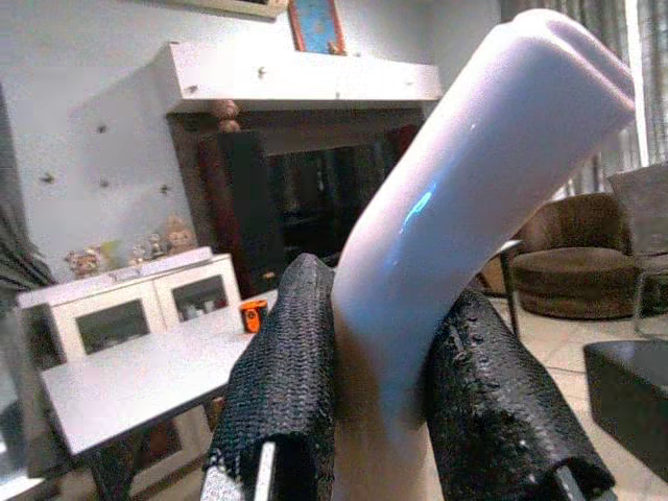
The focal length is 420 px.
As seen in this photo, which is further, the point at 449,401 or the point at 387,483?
the point at 387,483

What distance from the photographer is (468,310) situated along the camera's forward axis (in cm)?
7.2

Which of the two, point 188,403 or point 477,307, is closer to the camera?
point 477,307

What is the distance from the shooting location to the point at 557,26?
0.06 metres

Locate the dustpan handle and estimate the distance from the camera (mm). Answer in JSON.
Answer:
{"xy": [459, 208], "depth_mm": 66}

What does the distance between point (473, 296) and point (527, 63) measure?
0.04 m

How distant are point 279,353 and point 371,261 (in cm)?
2.1

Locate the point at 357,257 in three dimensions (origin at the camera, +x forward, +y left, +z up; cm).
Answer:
(7.2, -0.4, -0.2)

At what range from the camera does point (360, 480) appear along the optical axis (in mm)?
83

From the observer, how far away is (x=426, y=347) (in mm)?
71

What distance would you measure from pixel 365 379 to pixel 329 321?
12mm

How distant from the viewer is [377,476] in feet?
0.27

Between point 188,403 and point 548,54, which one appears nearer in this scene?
point 548,54

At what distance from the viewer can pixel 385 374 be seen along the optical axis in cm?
7.3

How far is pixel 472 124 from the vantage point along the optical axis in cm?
6.4

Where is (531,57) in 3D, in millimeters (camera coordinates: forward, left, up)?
(61, -29, 28)

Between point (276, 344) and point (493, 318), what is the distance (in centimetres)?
3.7

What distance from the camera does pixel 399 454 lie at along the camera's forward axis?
0.08 metres
